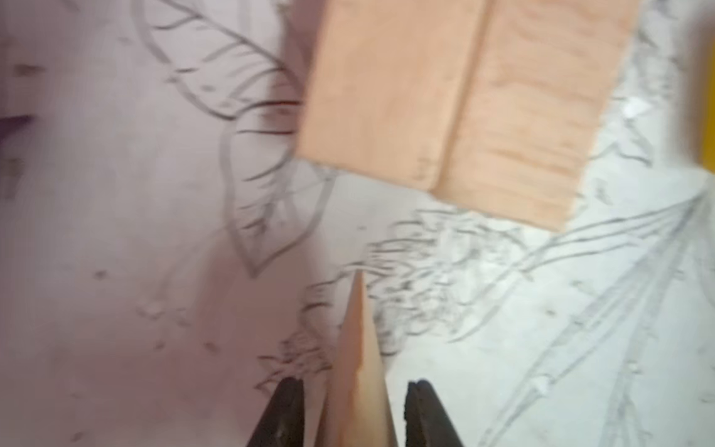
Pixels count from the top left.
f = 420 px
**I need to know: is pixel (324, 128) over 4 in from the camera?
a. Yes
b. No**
b.

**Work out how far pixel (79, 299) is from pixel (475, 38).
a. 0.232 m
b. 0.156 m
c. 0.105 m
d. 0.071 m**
c.

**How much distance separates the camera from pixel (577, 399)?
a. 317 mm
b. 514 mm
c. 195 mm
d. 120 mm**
d.

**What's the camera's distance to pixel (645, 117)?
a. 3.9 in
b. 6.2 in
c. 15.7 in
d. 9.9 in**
a.

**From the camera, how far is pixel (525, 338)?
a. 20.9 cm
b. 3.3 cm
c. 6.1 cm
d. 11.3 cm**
d.

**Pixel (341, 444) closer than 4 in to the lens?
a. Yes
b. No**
a.

